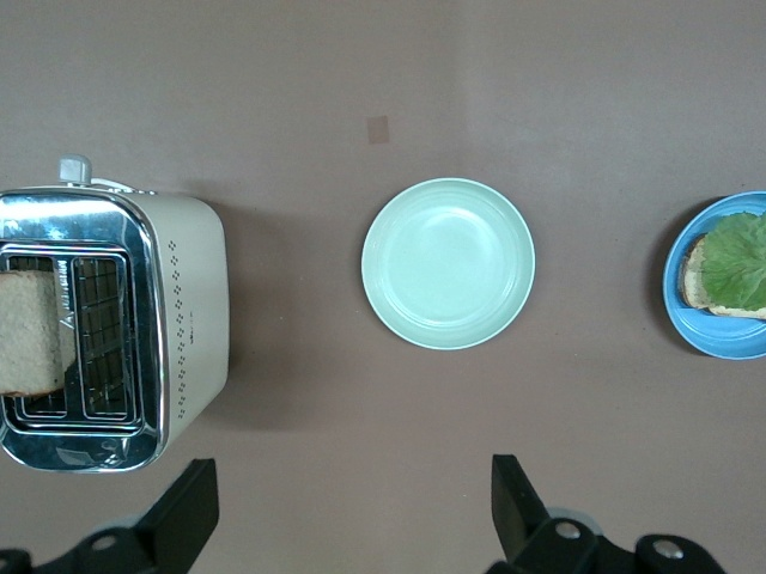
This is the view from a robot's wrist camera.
Left/right direction to push the plate at 448,254 to the toaster: left.
For horizontal centring in the image, the bread slice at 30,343 has to move to the right.
The depth of the bread slice relative to the plate at 448,254, from the camera's perspective: closer.
Distance to the camera of the toaster, compared with the plate at 448,254: closer.
